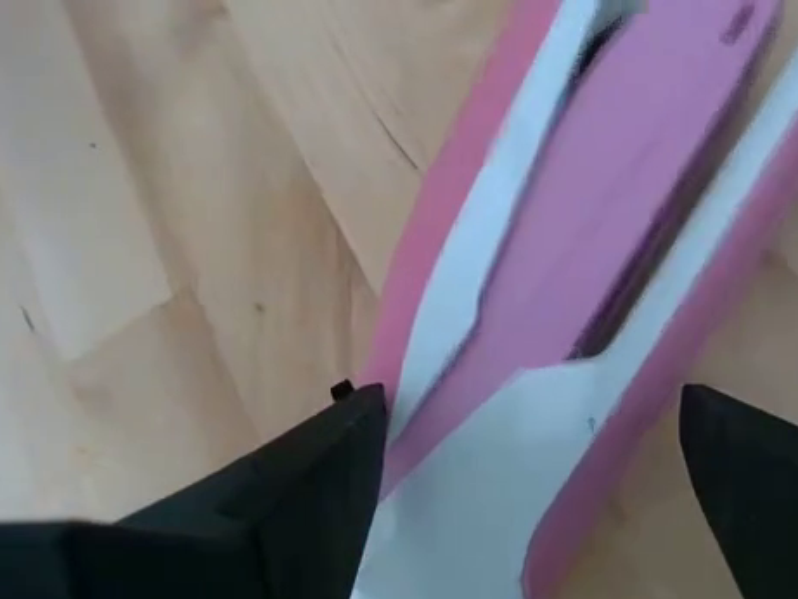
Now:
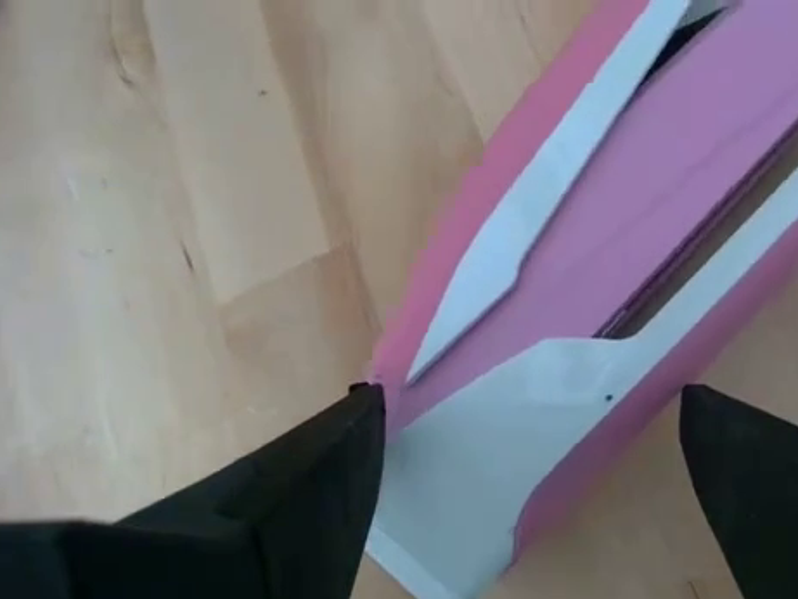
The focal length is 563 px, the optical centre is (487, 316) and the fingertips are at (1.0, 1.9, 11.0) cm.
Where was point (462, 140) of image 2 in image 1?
[291, 172]
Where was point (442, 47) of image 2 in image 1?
[263, 82]
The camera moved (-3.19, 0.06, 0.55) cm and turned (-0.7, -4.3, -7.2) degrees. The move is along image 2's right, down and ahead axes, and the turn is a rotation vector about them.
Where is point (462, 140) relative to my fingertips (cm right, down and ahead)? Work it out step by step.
Same point in image 1: (291, 172)
Lens distortion: small
With the camera's turn undone = (291, 172) rotated by (0.7, 4.3, 7.2) degrees = (356, 147)
Parallax in x = 356 - 462 = -106 px
Pixels from centre = 356 - 487 = -131 px
Depth = (focal length * move right - pixels from centre * move ahead) / parallax = (563 * (-3.19) - (-131) * 0.55) / (-106) = (-1795.97 - (-72.05)) / (-106) = -1723.92 / (-106) = 16.3 cm
Right of the camera = (x - centre x) * depth / focal length = (462 - 487) * 16.3 / 563 = -0.7 cm
Down from the camera = (y - centre y) * depth / focal length = (140 - 316) * 16.3 / 563 = -5.1 cm
From the fingertips = (right, down, depth) - fingertips = (-0.7, -5.1, 16.3) - (1.0, 1.9, 11.0) = (-1.7, -7.0, 5.3) cm
Between the fingers? no
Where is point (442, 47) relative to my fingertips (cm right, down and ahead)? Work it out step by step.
Same point in image 1: (263, 82)
Lens distortion: small
With the camera's turn undone = (263, 82) rotated by (0.7, 4.3, 7.2) degrees = (340, 57)
Parallax in x = 340 - 442 = -102 px
Pixels from centre = 340 - 487 = -147 px
Depth = (focal length * move right - pixels from centre * move ahead) / parallax = (563 * (-3.19) - (-147) * 0.55) / (-102) = (-1795.97 - (-80.85)) / (-102) = -1715.12 / (-102) = 16.8 cm
Right of the camera = (x - centre x) * depth / focal length = (442 - 487) * 16.8 / 563 = -1.3 cm
Down from the camera = (y - centre y) * depth / focal length = (47 - 316) * 16.8 / 563 = -8.0 cm
From the fingertips = (right, down, depth) - fingertips = (-1.3, -8.0, 16.8) - (1.0, 1.9, 11.0) = (-2.3, -9.9, 5.8) cm
Between the fingers? no
